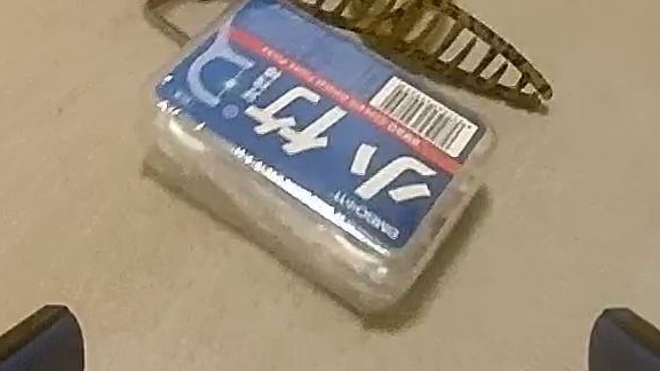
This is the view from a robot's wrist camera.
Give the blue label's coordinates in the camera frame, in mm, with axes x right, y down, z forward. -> (-8, -1, 218)
